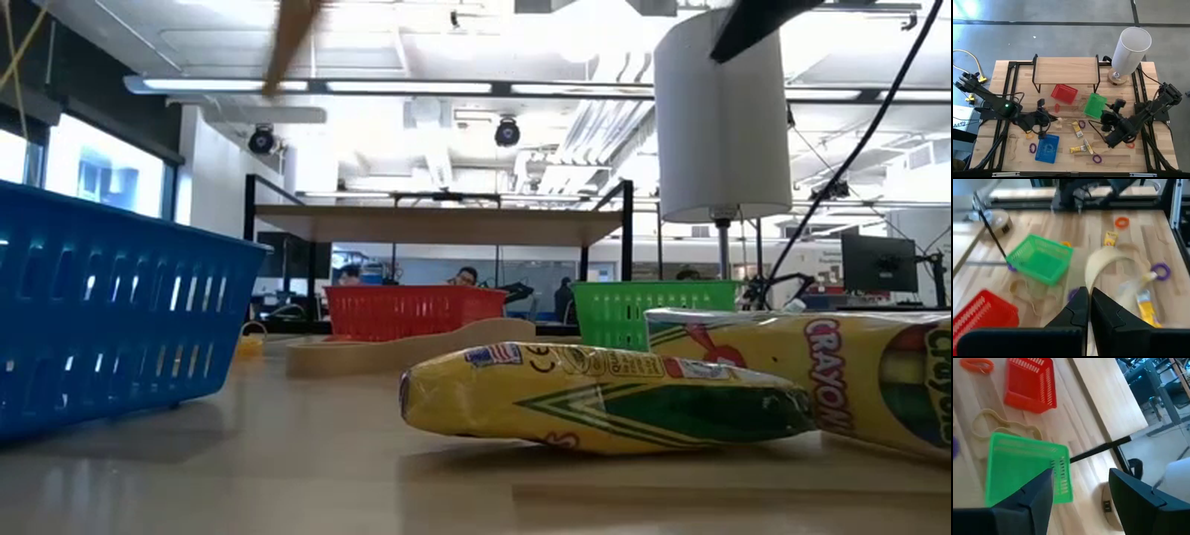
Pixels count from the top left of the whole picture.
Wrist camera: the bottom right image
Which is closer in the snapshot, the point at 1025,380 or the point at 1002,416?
the point at 1002,416

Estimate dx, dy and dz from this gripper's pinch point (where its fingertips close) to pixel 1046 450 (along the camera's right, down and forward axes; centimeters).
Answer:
(-6.1, -1.1, 21.8)

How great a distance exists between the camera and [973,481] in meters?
0.258

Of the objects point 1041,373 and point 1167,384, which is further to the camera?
point 1167,384

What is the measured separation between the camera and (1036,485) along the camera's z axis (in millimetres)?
77

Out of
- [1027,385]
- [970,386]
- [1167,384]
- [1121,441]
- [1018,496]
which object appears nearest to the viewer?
[1018,496]

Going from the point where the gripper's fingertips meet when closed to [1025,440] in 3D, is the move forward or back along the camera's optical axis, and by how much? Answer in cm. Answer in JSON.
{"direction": "forward", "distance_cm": 17.2}

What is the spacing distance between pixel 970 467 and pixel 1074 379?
0.430 m

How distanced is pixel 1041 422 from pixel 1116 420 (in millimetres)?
179

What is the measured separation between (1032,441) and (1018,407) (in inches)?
4.51

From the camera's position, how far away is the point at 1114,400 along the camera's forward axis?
1.153 ft

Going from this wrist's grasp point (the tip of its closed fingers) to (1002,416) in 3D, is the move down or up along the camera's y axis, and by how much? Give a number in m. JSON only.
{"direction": "up", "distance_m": 0.081}

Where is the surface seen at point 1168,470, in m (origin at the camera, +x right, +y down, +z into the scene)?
(0.206, 0.051, 0.341)

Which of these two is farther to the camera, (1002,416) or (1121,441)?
(1002,416)

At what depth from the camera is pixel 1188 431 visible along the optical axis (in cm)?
426.3

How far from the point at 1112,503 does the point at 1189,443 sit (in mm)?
4835

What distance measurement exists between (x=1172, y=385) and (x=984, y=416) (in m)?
3.274

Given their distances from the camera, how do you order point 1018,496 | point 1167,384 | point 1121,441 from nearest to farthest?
1. point 1018,496
2. point 1121,441
3. point 1167,384

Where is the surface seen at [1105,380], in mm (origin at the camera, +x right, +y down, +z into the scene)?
(75, -147, 357)

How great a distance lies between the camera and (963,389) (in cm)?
29.8

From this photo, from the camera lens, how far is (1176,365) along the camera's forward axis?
254.8cm

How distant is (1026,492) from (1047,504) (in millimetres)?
19

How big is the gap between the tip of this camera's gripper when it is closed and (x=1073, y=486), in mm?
290

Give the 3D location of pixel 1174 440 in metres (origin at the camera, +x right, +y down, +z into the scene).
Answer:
(2.462, -0.160, 3.830)

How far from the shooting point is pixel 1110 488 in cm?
10.1

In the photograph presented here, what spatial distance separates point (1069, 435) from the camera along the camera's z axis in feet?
1.440

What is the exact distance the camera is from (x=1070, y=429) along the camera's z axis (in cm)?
45.1
